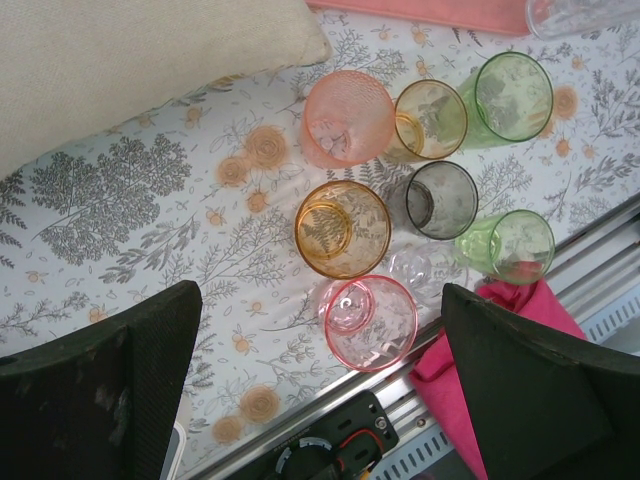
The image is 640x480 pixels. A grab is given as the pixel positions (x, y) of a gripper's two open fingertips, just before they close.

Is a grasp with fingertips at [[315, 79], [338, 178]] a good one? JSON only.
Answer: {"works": true}

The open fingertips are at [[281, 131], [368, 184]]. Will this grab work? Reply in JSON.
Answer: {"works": false, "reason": "slips"}

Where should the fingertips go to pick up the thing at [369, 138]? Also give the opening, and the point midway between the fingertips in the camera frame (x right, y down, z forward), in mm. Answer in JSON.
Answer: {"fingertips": [[306, 88], [377, 162]], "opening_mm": 90, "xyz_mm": [23, -101, 346]}

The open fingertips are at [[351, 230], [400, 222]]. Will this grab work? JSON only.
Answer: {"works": true}

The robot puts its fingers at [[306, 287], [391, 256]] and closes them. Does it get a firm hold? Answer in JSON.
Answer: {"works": true}

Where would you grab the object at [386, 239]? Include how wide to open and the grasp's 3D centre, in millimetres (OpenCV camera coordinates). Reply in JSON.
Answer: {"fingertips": [[346, 240], [365, 302]], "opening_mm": 59, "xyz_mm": [36, 28, 355]}

